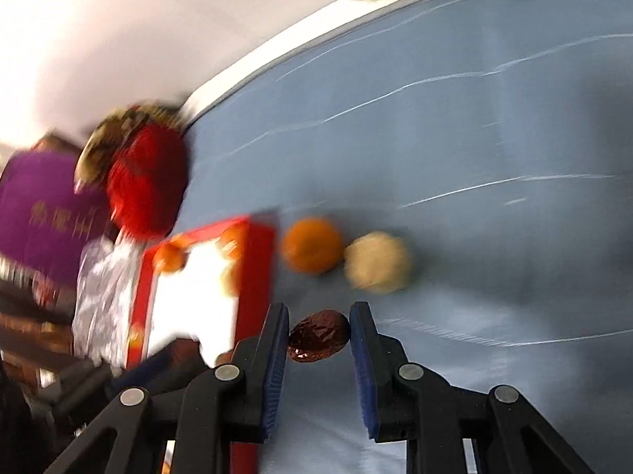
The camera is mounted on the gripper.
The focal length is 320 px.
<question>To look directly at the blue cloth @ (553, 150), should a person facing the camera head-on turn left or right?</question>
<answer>Left</answer>
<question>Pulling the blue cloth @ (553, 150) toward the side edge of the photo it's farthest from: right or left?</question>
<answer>Left</answer>
